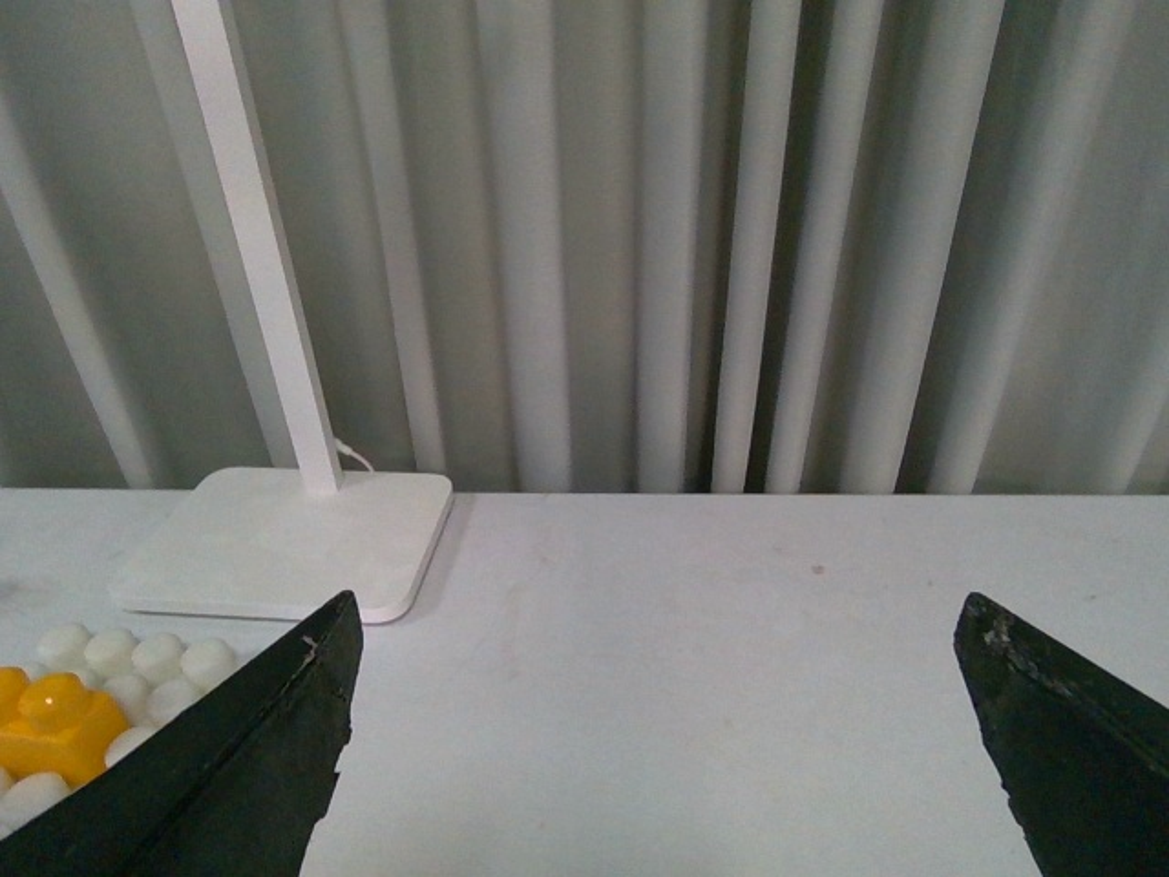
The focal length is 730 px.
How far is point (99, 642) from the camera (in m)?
0.422
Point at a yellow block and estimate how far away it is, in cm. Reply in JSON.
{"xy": [59, 726], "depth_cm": 34.4}
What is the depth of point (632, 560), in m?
0.534
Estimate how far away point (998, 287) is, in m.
0.522
